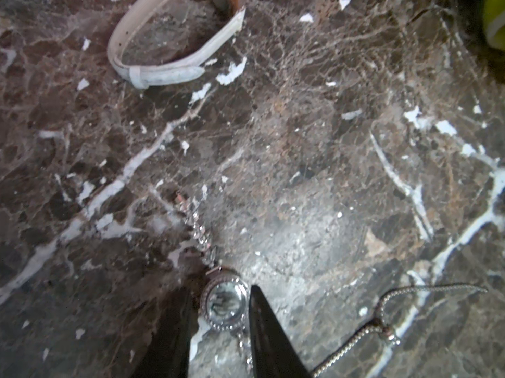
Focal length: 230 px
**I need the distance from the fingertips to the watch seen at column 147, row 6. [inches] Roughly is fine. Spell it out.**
Five inches.

